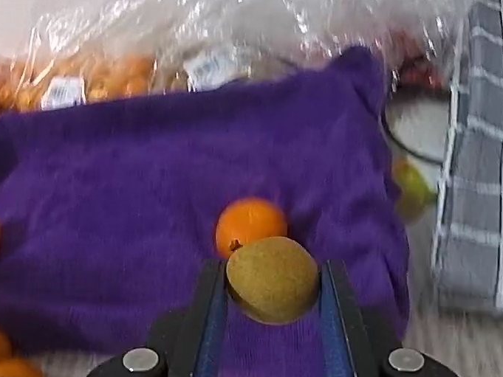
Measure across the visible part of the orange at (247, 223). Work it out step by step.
True size: about 4.0 cm
Opposite edges: (215, 236), (281, 210)
Apparent size = sqrt((281 - 215)^2 + (236 - 210)^2) = 71 px
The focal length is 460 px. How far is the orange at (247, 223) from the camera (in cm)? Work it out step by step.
Distance from the camera = focal length * true size / apparent size = 460 * 4.0 / 71 = 25.9 cm
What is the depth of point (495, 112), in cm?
27.8
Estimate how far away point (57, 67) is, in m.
0.440
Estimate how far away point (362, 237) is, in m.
0.221
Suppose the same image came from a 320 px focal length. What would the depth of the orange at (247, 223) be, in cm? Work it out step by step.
Distance from the camera = focal length * true size / apparent size = 320 * 4.0 / 71 = 18.0 cm
